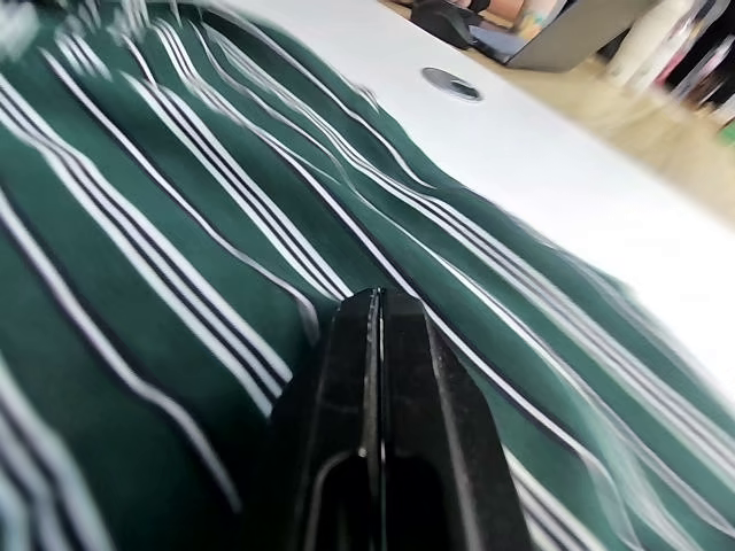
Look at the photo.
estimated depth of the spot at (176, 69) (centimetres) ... 17
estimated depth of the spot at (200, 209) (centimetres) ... 11
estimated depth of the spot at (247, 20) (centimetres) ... 23
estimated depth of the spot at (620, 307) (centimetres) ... 15
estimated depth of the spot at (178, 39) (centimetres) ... 19
